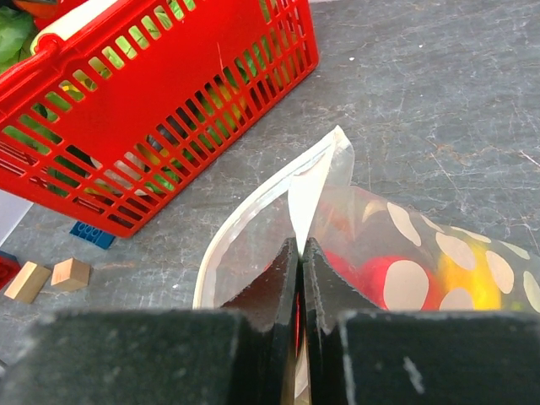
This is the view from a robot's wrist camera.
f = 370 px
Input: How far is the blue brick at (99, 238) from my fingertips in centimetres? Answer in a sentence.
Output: The gap between the jaw tips and the blue brick at (99, 238) is about 43.9 centimeters.
